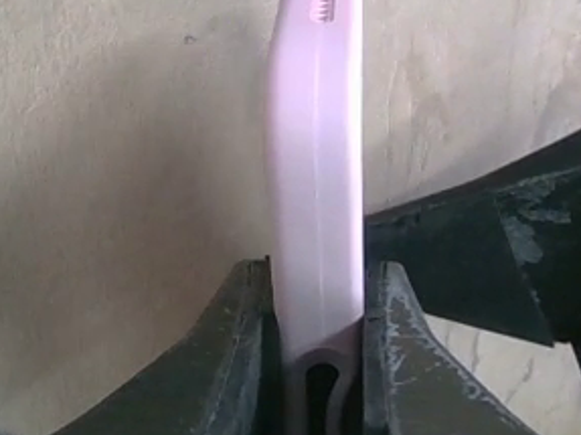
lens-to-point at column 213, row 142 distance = 0.202 m
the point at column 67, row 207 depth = 0.176 m
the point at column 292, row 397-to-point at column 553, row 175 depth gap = 0.075 m
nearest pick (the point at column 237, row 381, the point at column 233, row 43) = The point at column 237, row 381
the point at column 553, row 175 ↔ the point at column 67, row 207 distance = 0.104 m
